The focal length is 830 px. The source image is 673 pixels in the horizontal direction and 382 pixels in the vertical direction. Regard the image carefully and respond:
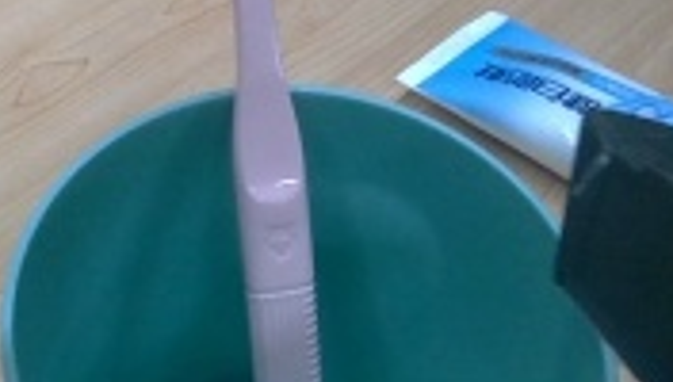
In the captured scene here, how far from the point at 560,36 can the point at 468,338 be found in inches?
7.54

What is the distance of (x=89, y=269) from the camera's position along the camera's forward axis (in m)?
0.14

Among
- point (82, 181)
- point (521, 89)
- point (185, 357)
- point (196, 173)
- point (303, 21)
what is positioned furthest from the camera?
point (303, 21)

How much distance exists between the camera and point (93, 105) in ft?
0.89

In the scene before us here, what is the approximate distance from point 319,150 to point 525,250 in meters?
0.04

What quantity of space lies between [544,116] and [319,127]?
13.3 cm

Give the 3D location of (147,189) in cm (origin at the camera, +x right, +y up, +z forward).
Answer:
(-3.4, 0.0, 14.7)

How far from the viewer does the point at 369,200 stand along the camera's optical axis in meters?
0.16

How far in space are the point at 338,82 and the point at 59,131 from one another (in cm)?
9.8

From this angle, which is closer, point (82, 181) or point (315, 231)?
point (82, 181)

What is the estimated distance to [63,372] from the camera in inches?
5.50

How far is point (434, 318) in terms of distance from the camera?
0.17m

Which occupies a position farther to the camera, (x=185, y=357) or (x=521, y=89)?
(x=521, y=89)

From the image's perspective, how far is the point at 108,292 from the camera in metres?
0.15

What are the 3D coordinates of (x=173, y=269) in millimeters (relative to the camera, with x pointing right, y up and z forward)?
(-33, -16, 166)

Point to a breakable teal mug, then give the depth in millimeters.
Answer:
[479, 345], 162 millimeters

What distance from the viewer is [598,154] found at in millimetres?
98

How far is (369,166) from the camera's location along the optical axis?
15.7cm
